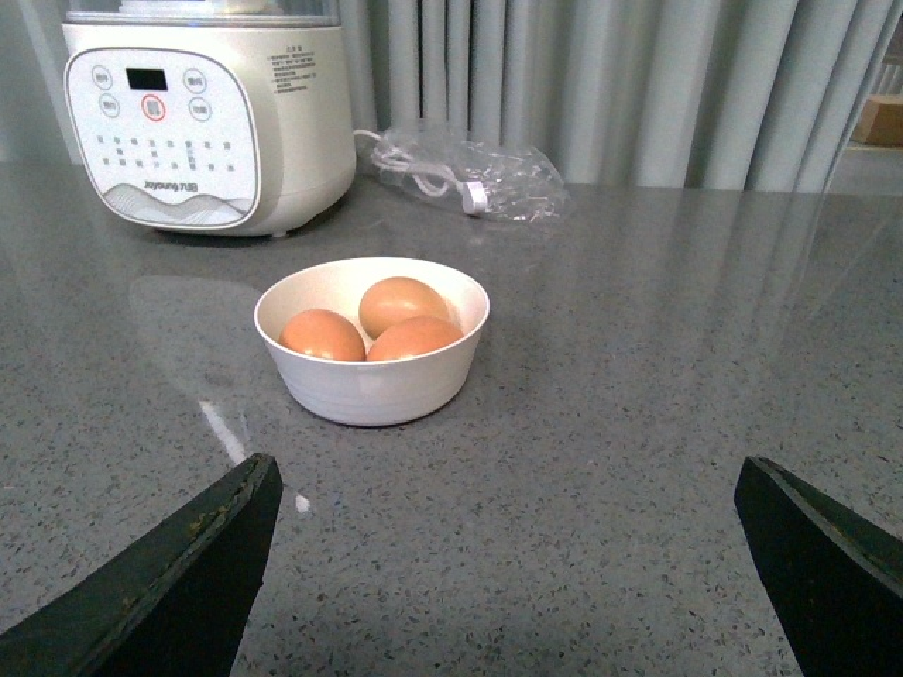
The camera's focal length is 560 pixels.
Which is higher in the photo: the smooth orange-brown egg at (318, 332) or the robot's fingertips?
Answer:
the smooth orange-brown egg at (318, 332)
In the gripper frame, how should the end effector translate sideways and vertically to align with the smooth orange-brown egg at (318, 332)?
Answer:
left: 7.3 centimeters / down: 6.0 centimeters
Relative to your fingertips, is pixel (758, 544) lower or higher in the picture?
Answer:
lower
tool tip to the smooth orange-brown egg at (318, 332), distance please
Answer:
18.6 centimeters
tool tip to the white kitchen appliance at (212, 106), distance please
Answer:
40.5 centimeters
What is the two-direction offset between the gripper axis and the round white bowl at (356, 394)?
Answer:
left: 5.2 centimeters / down: 7.6 centimeters
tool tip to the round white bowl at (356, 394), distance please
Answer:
16.1 centimeters
